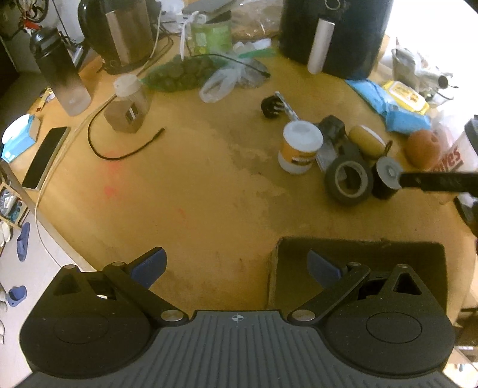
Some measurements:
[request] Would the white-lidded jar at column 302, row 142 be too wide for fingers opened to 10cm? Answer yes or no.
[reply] No.
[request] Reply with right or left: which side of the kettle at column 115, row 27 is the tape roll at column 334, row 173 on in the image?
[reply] Right.
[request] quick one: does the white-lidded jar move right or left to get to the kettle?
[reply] Left.
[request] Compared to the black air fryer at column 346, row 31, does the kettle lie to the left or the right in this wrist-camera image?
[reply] Left.
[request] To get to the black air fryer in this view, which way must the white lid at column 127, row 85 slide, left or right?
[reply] Right.
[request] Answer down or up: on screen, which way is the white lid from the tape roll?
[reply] Up.
